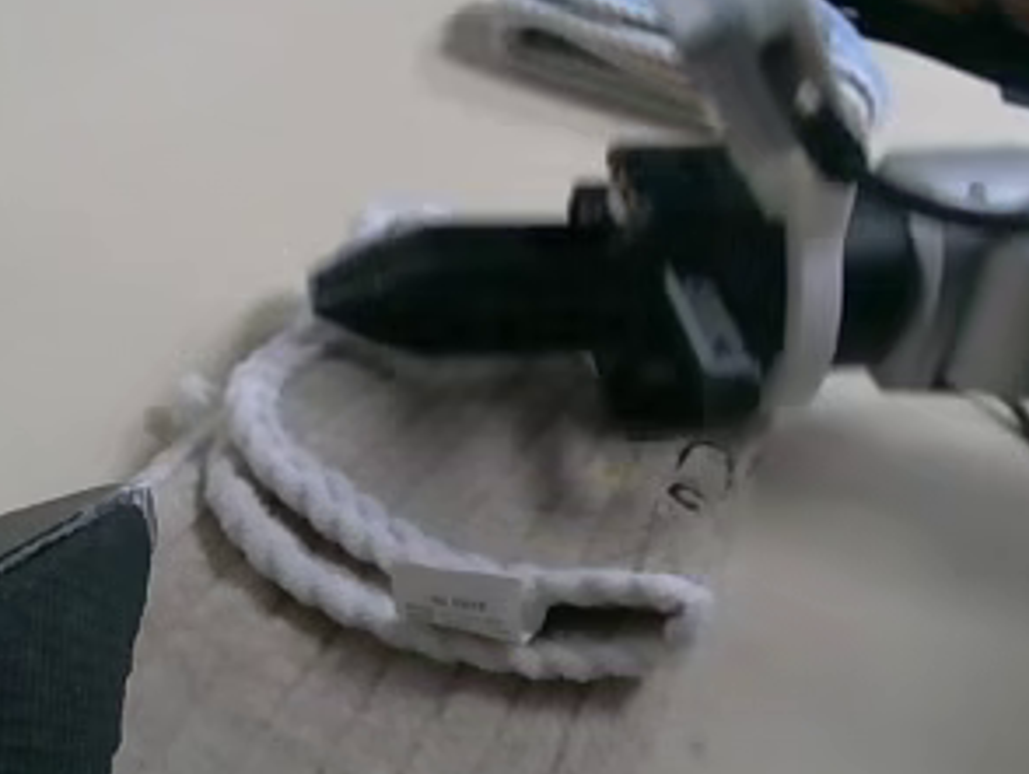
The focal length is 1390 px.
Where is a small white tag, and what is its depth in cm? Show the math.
Pixel: (481, 600)
Edges: (394, 583), (545, 617)
Span in the image = √((545 - 394)² + (617 - 583)²) = 155 px
True span ≈ 2.9 cm
Depth = focal length × true span / span in the image = 1390 × 2.9 / 155 = 26.0 cm
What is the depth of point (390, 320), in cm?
31.6
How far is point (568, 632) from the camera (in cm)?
26.6
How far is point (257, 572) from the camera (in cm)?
26.5
